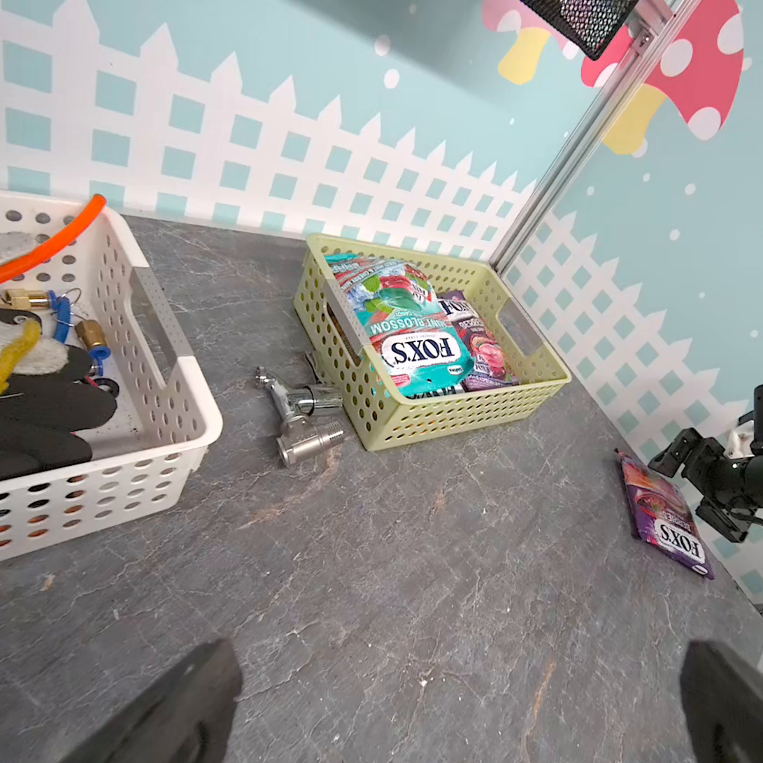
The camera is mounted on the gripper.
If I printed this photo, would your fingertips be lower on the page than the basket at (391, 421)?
yes
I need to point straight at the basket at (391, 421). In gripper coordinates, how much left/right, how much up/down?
5.3 cm left / 11.0 cm down
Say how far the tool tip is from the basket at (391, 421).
32.5 cm
